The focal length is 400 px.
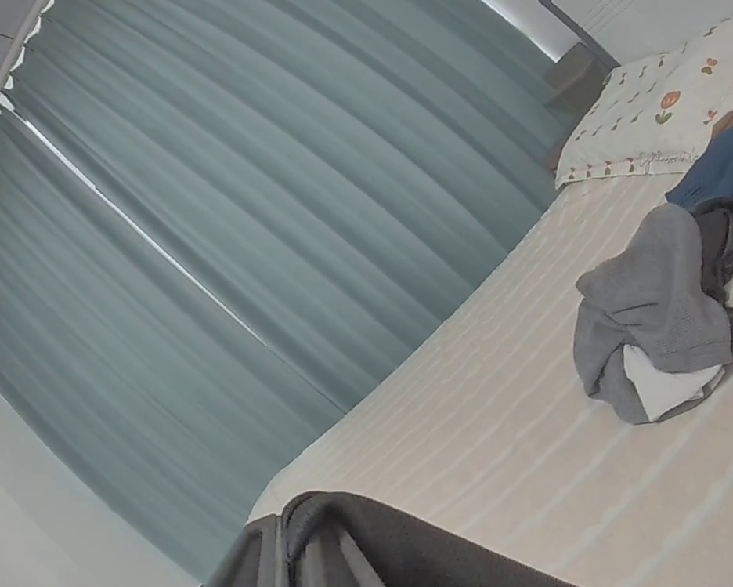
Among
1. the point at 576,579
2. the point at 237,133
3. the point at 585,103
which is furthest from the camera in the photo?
the point at 237,133

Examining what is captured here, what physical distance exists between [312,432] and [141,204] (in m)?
1.334

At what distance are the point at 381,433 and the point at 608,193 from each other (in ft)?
2.719

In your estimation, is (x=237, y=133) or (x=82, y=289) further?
(x=82, y=289)

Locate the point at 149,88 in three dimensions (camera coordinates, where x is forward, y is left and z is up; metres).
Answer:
(1.549, 0.937, 0.945)

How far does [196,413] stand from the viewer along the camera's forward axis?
1.847 meters

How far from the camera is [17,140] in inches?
63.46

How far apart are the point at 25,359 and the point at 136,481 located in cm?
102.1

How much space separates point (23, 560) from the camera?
1508 mm

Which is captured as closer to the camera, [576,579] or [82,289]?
[576,579]

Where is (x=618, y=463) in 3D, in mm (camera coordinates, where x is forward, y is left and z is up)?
(407, -287, -181)

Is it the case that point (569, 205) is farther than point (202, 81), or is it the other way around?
point (202, 81)

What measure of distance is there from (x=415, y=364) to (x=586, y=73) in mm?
1145

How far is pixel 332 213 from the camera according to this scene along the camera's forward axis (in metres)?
1.633

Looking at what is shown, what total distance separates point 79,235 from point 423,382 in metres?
1.776

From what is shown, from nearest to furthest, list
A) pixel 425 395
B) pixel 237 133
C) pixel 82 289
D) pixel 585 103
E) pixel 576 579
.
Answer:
pixel 576 579 < pixel 425 395 < pixel 585 103 < pixel 237 133 < pixel 82 289

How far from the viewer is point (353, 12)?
1470mm

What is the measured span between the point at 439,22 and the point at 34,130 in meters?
2.035

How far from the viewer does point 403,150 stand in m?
1.572

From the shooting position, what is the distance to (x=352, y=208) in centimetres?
162.6

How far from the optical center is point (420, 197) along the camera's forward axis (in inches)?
63.15

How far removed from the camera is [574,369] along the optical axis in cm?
60.9

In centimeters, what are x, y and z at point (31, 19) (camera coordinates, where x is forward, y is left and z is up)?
(143.4, 168.0, 151.2)
